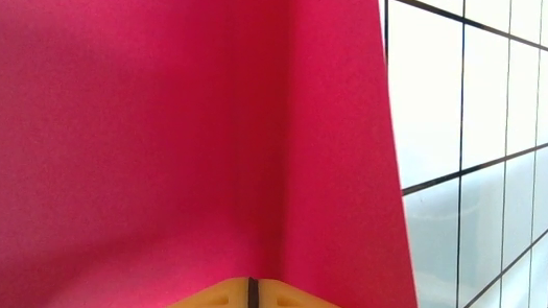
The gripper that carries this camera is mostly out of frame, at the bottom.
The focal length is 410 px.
Q: What is the paper at [176, 85]'s position relative to the fingertips, in the tool frame?
A: Left 0.9 inches, up 1.4 inches and forward 1.7 inches.
